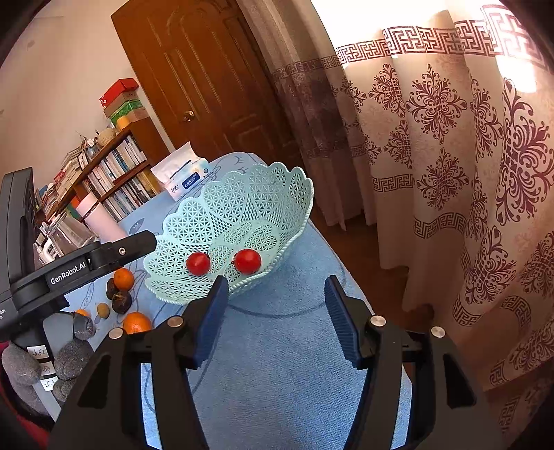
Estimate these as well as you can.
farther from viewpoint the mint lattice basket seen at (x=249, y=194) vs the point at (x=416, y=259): the point at (x=416, y=259)
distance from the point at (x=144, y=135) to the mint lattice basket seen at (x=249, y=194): 1.178 m
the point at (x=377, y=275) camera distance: 0.850 m
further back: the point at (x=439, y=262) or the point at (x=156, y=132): the point at (x=156, y=132)
